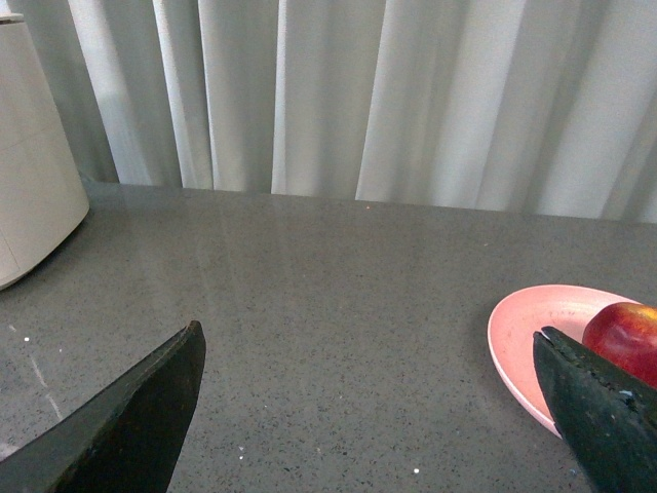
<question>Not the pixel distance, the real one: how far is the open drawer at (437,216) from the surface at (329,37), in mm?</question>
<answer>I can't tell, because I don't see any open drawer.</answer>
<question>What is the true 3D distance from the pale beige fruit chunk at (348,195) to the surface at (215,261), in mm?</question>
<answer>I can't tell, because I don't see any pale beige fruit chunk.</answer>
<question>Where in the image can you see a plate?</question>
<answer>(524,340)</answer>
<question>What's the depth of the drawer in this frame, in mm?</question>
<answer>I can't see the drawer here.</answer>
